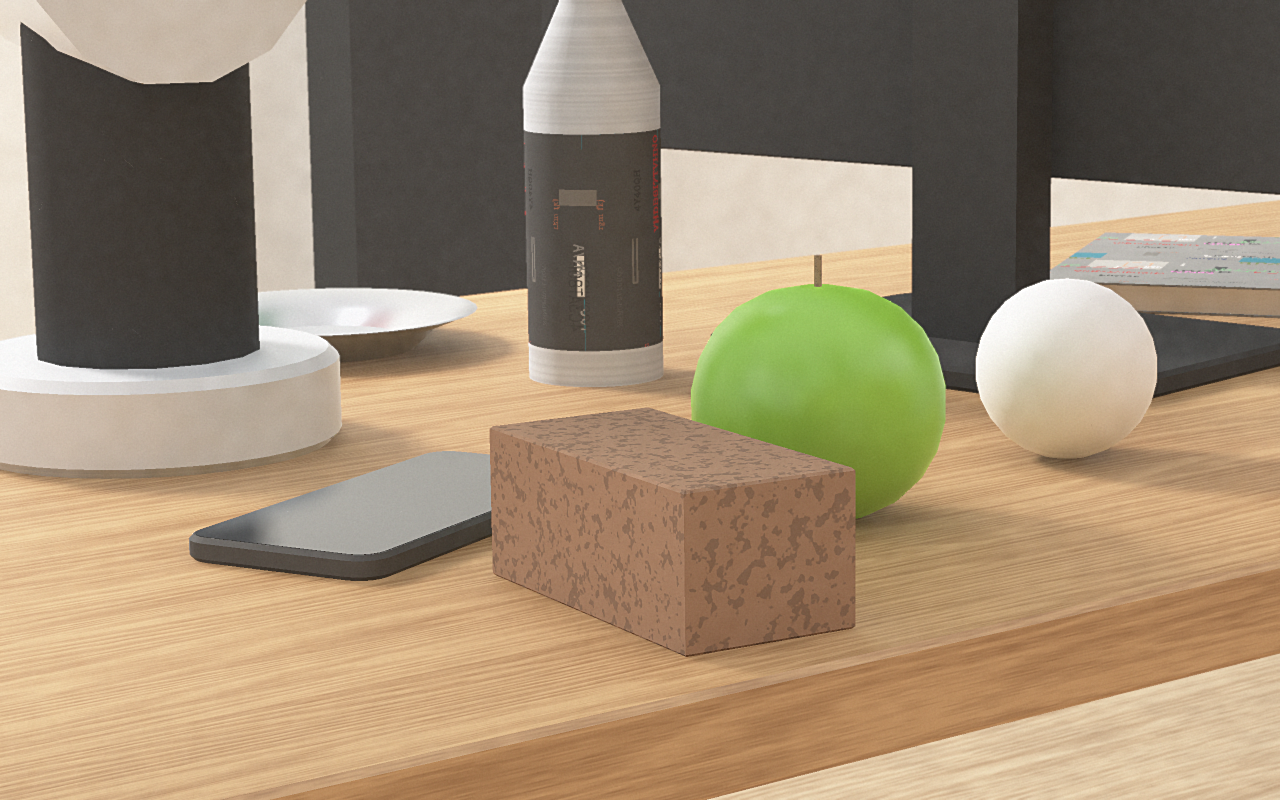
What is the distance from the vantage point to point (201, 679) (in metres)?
0.780

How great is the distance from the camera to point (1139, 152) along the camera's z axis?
120.7 cm

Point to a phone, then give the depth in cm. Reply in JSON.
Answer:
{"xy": [362, 522], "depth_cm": 92.7}

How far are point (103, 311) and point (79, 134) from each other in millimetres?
64

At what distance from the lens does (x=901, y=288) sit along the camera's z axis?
147.6cm

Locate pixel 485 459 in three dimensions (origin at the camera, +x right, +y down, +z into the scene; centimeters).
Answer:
(-5.4, 2.1, 102.3)

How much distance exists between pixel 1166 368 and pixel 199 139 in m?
0.399

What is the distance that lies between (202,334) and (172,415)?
0.043 metres

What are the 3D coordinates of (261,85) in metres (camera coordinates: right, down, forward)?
(-0.486, -0.404, 3.752)

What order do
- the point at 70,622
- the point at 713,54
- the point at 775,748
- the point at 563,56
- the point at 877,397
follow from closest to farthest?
the point at 775,748, the point at 70,622, the point at 877,397, the point at 563,56, the point at 713,54

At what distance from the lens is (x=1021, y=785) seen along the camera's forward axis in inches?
115.96

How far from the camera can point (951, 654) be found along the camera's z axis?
81.4 cm

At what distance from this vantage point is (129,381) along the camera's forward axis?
1034mm

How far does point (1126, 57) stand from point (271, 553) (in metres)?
0.479

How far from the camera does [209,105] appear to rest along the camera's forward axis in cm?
105.6

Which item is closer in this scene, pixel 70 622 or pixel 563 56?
pixel 70 622

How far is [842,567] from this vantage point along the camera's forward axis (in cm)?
81.6

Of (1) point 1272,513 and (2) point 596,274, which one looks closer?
(1) point 1272,513
